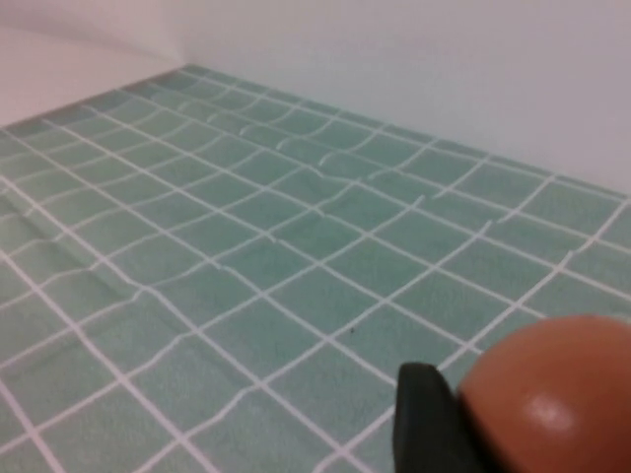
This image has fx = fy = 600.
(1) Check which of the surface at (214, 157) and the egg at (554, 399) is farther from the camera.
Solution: the surface at (214, 157)
